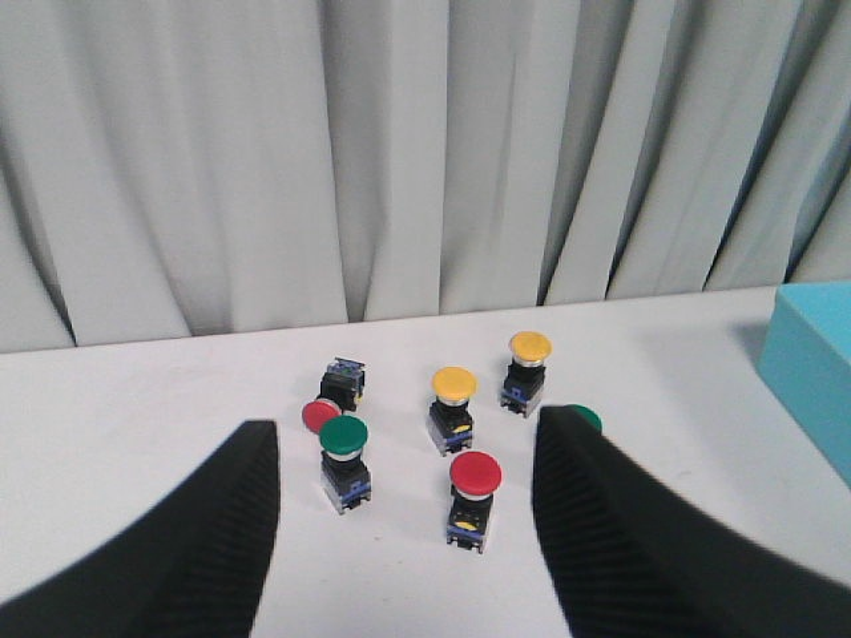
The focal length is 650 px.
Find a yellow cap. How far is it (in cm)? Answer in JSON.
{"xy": [454, 384], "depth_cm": 55.7}
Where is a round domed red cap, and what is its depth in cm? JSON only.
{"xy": [474, 472], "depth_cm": 48.3}
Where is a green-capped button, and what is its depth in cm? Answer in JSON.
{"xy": [343, 432], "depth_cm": 51.1}
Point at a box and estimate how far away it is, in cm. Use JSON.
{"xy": [805, 364], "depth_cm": 60.6}
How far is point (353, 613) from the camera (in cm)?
47.9
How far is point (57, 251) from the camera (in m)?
0.615
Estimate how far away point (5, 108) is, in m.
0.530
